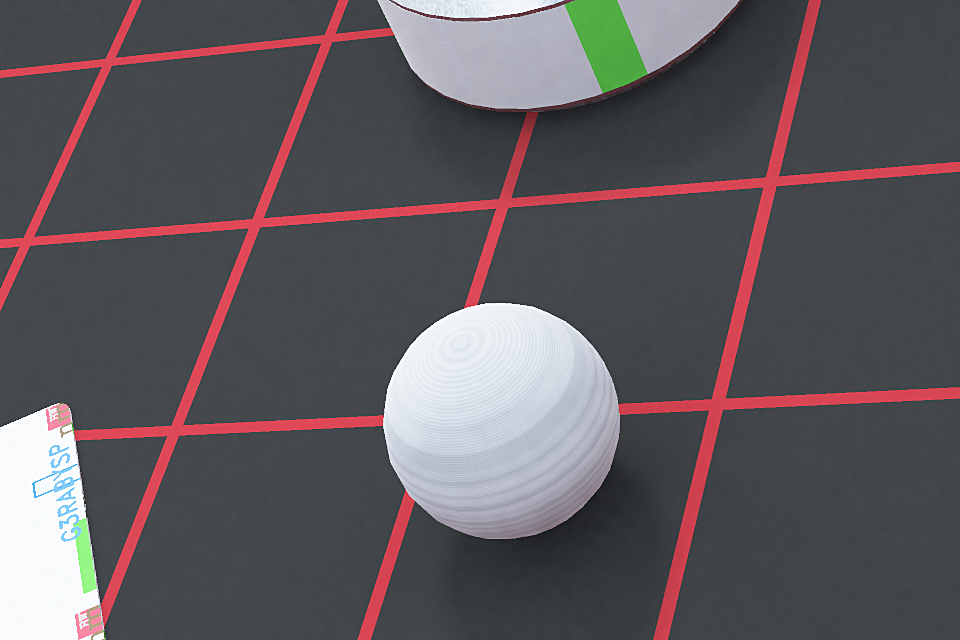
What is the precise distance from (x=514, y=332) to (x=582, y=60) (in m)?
0.10

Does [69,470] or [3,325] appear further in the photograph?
[3,325]

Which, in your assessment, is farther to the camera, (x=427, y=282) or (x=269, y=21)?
(x=269, y=21)

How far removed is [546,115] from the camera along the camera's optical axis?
0.62 metres

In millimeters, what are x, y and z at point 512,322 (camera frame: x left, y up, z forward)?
(-6, 0, 521)

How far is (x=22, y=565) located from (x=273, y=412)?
5.8 centimetres

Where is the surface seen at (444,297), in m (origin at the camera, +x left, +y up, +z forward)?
(0.007, 0.005, 0.594)

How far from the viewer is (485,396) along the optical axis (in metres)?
0.51

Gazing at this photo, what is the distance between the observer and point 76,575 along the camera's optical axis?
0.57m

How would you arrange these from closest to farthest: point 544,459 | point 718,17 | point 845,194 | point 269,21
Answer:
point 544,459, point 845,194, point 718,17, point 269,21

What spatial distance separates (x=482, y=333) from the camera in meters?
0.52

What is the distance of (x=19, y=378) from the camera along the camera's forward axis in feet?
2.04

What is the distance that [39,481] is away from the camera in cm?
59.7

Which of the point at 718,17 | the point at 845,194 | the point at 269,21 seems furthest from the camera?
the point at 269,21

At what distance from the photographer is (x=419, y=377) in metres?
0.52

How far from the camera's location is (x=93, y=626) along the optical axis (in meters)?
0.56

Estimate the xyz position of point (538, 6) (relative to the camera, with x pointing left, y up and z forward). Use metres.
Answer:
(-0.012, 0.064, 0.596)

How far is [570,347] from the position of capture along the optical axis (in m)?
0.52

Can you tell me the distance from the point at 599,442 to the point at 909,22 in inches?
5.26

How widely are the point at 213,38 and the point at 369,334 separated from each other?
119 millimetres

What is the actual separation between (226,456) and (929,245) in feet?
0.47

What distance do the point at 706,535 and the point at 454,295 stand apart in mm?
92
